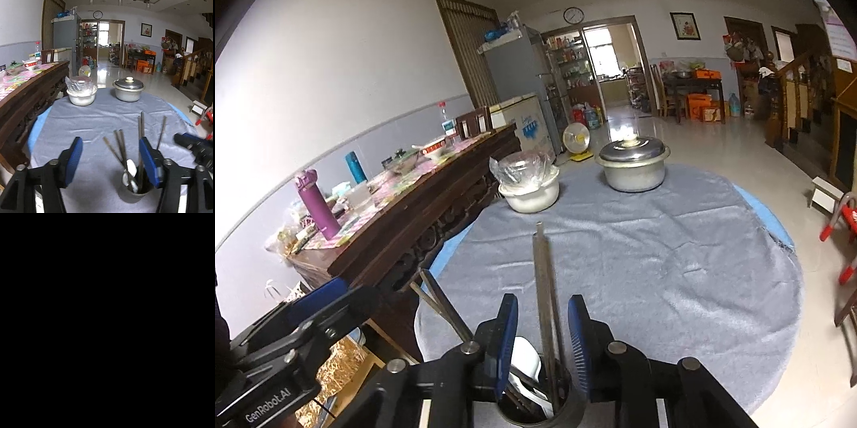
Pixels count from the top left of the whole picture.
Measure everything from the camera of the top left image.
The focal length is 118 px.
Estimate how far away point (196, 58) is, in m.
2.55
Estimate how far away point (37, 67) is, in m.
0.80
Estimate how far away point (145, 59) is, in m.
4.11
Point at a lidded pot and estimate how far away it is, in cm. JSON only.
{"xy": [128, 90], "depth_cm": 70.0}
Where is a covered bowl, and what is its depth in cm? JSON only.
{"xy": [81, 94], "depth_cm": 62.9}
